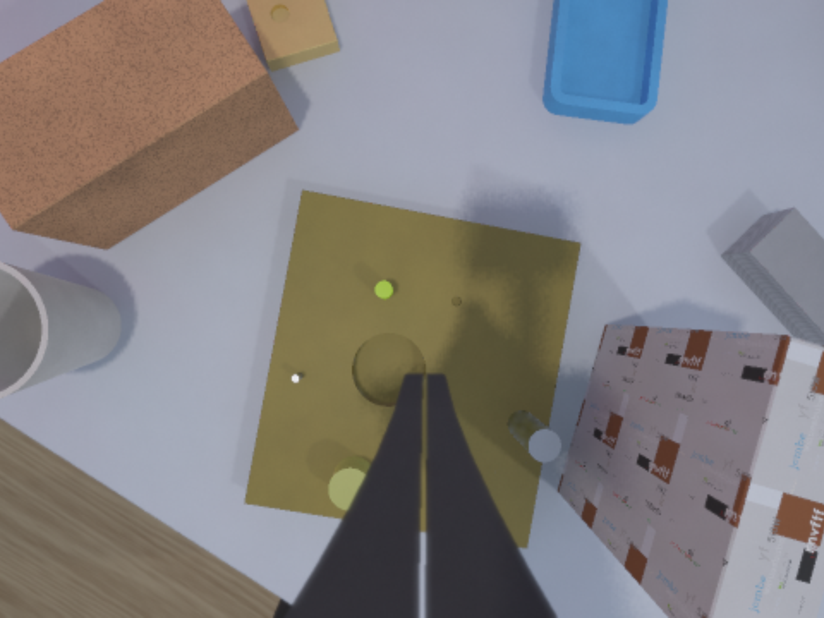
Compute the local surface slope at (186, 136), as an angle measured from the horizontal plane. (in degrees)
90

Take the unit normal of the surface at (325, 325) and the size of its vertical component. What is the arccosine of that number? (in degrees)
0

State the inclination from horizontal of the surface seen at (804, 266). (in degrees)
0

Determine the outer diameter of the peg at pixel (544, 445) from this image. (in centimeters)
1.7

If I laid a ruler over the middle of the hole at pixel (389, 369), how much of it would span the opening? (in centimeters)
4.5

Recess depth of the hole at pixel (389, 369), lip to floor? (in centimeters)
1.2

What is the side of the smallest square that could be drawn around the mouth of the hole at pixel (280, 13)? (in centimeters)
1.2

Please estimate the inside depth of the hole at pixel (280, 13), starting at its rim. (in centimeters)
0.4

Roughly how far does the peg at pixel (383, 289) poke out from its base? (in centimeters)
2.0

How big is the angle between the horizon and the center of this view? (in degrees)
88

